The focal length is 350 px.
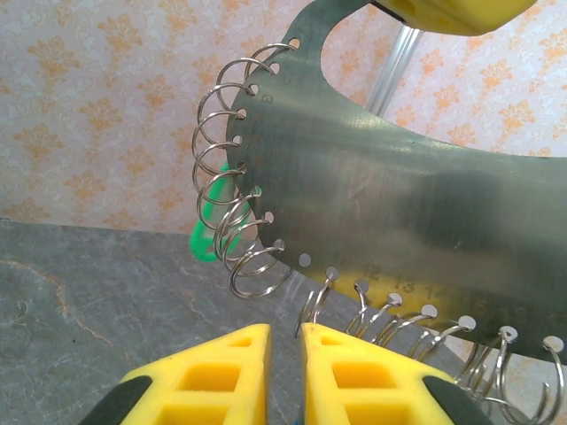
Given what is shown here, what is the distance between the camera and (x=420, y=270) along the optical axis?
0.096 meters

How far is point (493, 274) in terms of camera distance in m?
0.089

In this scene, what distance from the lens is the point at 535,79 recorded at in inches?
22.82

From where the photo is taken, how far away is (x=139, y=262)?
0.499 meters

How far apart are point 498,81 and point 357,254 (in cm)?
68.2

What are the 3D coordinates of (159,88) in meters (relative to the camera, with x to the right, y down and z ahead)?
(-0.210, -0.199, 0.564)

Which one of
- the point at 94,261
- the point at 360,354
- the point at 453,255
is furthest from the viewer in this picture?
the point at 94,261

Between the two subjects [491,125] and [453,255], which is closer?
[453,255]

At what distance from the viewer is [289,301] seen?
0.559 metres

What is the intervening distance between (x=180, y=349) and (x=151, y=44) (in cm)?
44.5

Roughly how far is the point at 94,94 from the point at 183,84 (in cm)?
13.8

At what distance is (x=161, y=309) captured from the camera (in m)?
0.431

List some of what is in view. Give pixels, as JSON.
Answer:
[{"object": "keyring", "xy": [363, 302]}]

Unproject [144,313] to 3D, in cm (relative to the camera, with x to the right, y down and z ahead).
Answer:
(-17.0, 12.5, 41.1)

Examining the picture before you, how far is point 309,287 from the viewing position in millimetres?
625

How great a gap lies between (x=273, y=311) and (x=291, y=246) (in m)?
0.429

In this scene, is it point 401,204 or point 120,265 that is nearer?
point 401,204

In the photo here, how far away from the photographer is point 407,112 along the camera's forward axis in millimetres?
769
